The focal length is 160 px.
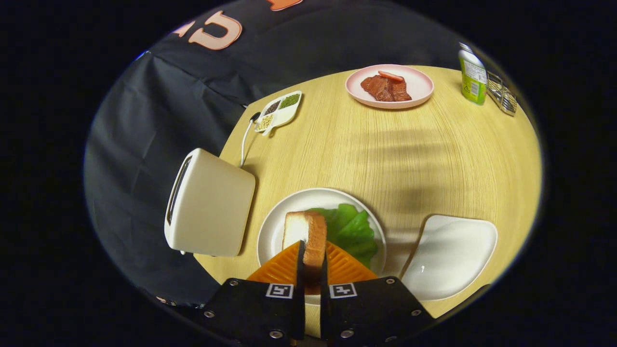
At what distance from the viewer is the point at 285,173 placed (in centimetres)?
31.1

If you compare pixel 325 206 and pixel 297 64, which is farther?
pixel 297 64

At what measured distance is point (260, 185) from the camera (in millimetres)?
335

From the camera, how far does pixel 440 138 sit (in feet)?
0.591

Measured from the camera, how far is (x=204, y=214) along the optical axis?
21.0 cm

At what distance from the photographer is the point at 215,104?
70.1 cm

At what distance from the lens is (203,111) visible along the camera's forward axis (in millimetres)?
675

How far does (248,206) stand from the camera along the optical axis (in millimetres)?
291

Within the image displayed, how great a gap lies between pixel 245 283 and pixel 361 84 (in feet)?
1.374

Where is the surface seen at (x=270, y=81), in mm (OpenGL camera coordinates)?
(-216, 568, -630)

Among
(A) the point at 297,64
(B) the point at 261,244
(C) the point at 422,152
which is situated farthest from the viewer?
(A) the point at 297,64

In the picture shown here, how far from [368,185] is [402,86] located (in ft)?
0.806

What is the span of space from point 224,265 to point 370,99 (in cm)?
56.3

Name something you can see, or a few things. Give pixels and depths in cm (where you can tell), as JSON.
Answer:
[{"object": "desk", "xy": [385, 149], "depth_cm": 22.7}, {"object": "pink plate", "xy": [419, 86], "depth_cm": 21.7}, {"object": "cream toaster", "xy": [209, 207], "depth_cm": 22.1}, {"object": "green bottle", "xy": [472, 76]}, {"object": "wire rack", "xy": [502, 93]}, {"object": "round white plate", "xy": [274, 226], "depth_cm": 24.2}]

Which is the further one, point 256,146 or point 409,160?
point 256,146

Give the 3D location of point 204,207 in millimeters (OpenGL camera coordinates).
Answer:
(-178, -53, -212)

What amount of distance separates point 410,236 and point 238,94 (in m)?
1.046

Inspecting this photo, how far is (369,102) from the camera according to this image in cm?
25.0
